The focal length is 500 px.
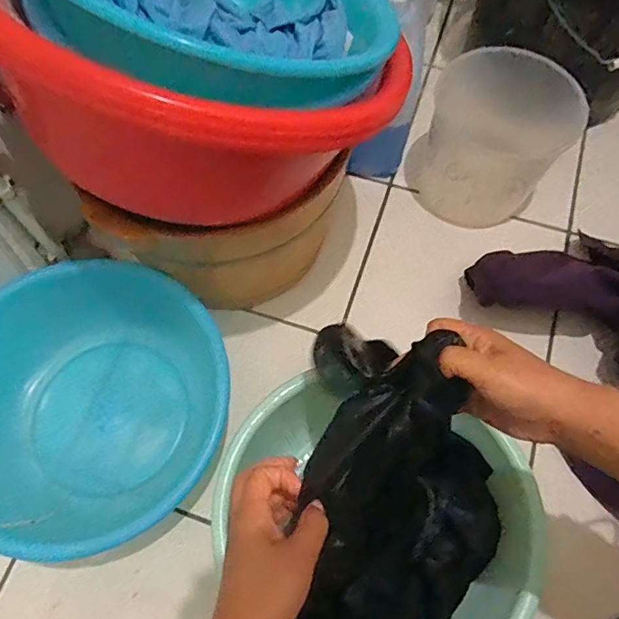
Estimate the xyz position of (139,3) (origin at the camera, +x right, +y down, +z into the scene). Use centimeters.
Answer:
(-17.3, -30.8, 52.0)

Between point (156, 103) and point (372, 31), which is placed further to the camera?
point (372, 31)

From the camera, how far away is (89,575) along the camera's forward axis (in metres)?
0.618

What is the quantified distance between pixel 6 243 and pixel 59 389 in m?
0.211

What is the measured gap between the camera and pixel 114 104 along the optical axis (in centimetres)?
35.9

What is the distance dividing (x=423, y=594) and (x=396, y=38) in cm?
59.3

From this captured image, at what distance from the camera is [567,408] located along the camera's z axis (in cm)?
35.1

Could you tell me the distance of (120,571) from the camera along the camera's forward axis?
0.617m

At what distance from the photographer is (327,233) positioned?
33.75 inches

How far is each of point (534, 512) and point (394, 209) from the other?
530mm

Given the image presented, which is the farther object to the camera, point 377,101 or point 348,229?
point 348,229

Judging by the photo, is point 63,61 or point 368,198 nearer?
point 63,61

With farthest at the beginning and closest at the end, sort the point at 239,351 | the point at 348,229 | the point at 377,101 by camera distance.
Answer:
the point at 348,229, the point at 239,351, the point at 377,101

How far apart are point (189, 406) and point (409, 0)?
669mm

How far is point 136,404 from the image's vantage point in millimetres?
710

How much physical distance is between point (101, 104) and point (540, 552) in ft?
1.964

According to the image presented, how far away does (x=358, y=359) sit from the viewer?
0.487m

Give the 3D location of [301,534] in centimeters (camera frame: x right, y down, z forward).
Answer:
(-0.6, 15.9, 34.1)

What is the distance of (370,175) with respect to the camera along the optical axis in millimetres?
908

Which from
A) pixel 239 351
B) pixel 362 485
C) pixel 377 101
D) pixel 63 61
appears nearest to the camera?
pixel 63 61

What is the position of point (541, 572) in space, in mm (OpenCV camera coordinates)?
(249, 283, 525)

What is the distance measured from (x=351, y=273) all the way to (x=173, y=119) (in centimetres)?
50.2

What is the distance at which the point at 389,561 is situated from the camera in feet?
1.788
